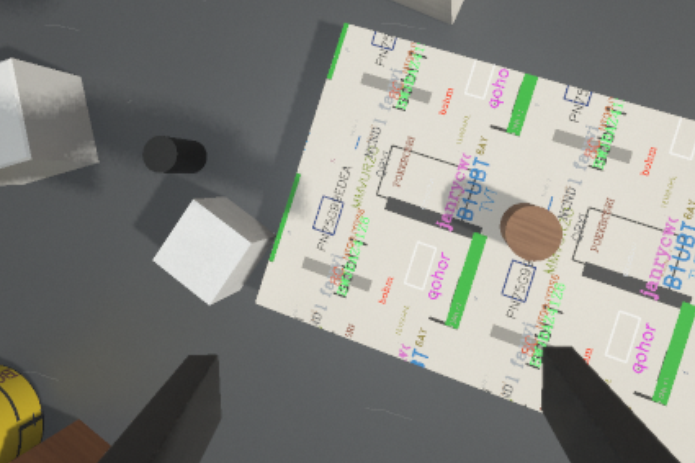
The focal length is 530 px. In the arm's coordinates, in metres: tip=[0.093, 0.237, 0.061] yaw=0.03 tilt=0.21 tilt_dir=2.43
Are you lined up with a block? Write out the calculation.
Block: at (20, 125)
Where the gripper would land: (417, 288)
Offset right in the picture ≈ -0.156 m
Offset up in the picture ≈ 0.070 m
Picture right, in the arm's axes = (cos(yaw), sin(yaw)) = (cos(0.03), sin(0.03)) = (1.000, 0.030)
Picture up, in the arm's axes = (-sin(yaw), cos(yaw)) = (-0.030, 1.000)
Move = offset right × picture right + offset up × picture up = -0.156 × (1.000, 0.030) + 0.070 × (-0.030, 1.000) = (-0.158, 0.065) m
New position = tip + move = (0.093, 0.237) + (-0.158, 0.065) = (-0.065, 0.302) m
Distance to move = √((-0.158)² + 0.065²) = 0.171 m
Lined up (within 0.02 m)? 0.171 ≥ 0.02, so no
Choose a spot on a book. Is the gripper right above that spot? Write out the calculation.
Book: at (447, 269)
Where the gripper would land: (417, 288)
Offset right in the picture ≈ 0.012 m
Offset up in the picture ≈ 0.008 m
Picture right, in the arm's axes = (cos(yaw), sin(yaw)) = (cos(0.03), sin(0.03)) = (1.000, 0.030)
Picture up, in the arm's axes = (-sin(yaw), cos(yaw)) = (-0.030, 1.000)
Move = offset right × picture right + offset up × picture up = 0.012 × (1.000, 0.030) + 0.008 × (-0.030, 1.000) = (0.012, 0.008) m
New position = tip + move = (0.093, 0.237) + (0.012, 0.008) = (0.105, 0.245) m
Distance to move = √(0.012² + 0.008²) = 0.014 m
Lined up (within 0.02 m)? 0.014 < 0.02, so yes
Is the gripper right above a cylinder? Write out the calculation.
Cylinder: at (530, 231)
Where the gripper would land: (417, 288)
Offset right in the picture ≈ 0.042 m
Offset up in the picture ≈ 0.025 m
Picture right, in the arm's axes = (cos(yaw), sin(yaw)) = (cos(0.03), sin(0.03)) = (1.000, 0.030)
Picture up, in the arm's axes = (-sin(yaw), cos(yaw)) = (-0.030, 1.000)
Move = offset right × picture right + offset up × picture up = 0.042 × (1.000, 0.030) + 0.025 × (-0.030, 1.000) = (0.041, 0.026) m
New position = tip + move = (0.093, 0.237) + (0.041, 0.026) = (0.134, 0.263) m
Distance to move = √(0.041² + 0.026²) = 0.049 m
Lined up (within 0.02 m)? 0.049 ≥ 0.02, so no
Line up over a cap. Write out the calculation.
Cap: at (174, 156)
Where the gripper would land: (417, 288)
Offset right in the picture ≈ -0.098 m
Offset up in the picture ≈ 0.056 m
Picture right, in the arm's axes = (cos(yaw), sin(yaw)) = (cos(0.03), sin(0.03)) = (1.000, 0.030)
Picture up, in the arm's axes = (-sin(yaw), cos(yaw)) = (-0.030, 1.000)
Move = offset right × picture right + offset up × picture up = -0.098 × (1.000, 0.030) + 0.056 × (-0.030, 1.000) = (-0.100, 0.053) m
New position = tip + move = (0.093, 0.237) + (-0.100, 0.053) = (-0.007, 0.290) m
Distance to move = √((-0.100)² + 0.053²) = 0.113 m
Lined up to begin with (within 0.02 m)? 0.113 ≥ 0.02, so no
